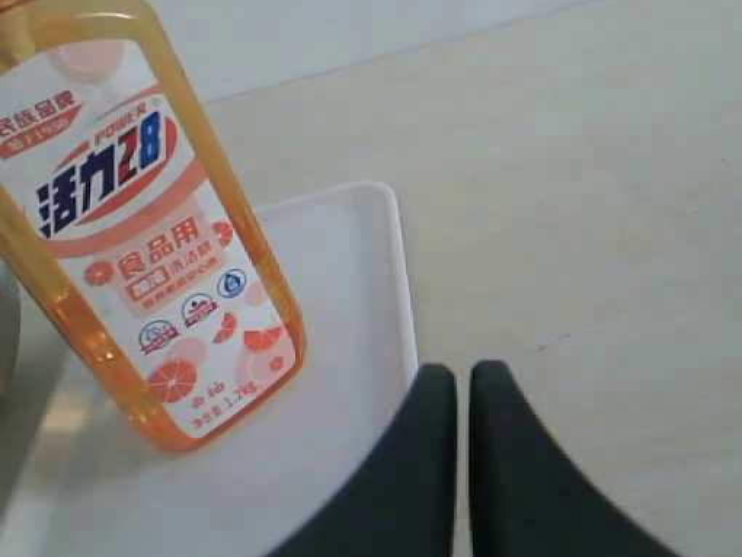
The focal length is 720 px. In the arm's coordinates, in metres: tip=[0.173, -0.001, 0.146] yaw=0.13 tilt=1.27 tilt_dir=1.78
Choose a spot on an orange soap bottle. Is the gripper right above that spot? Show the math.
Orange soap bottle: pixel (140, 223)
Going straight down, the gripper lands: below the picture
Error right in the picture ≈ -0.142 m
Error up in the picture ≈ 0.152 m
Picture right, in the arm's axes = (cos(yaw), sin(yaw)) = (cos(0.13), sin(0.13)) = (0.992, 0.130)
Picture up, in the arm's axes = (-sin(yaw), cos(yaw)) = (-0.130, 0.992)
Move = error right × picture right + error up × picture up = -0.142 × (0.992, 0.130) + 0.152 × (-0.130, 0.992) = (-0.161, 0.132) m
Target = tip + move = (0.173, -0.001) + (-0.161, 0.132) = (0.012, 0.131) m
Distance to move = √((-0.161)² + 0.132²) = 0.208 m
Lined up (within 0.02 m)? 0.208 ≥ 0.02, so no
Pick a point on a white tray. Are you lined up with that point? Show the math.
White tray: pixel (342, 282)
Going straight down, the gripper lands: below the picture
Error right in the picture ≈ -0.109 m
Error up in the picture ≈ 0.236 m
Picture right, in the arm's axes = (cos(yaw), sin(yaw)) = (cos(0.13), sin(0.13)) = (0.992, 0.130)
Picture up, in the arm's axes = (-sin(yaw), cos(yaw)) = (-0.130, 0.992)
Move = error right × picture right + error up × picture up = -0.109 × (0.992, 0.130) + 0.236 × (-0.130, 0.992) = (-0.139, 0.220) m
Target = tip + move = (0.173, -0.001) + (-0.139, 0.220) = (0.034, 0.219) m
Distance to move = √((-0.139)² + 0.220²) = 0.260 m
Lined up (within 0.02 m)? 0.260 ≥ 0.02, so no
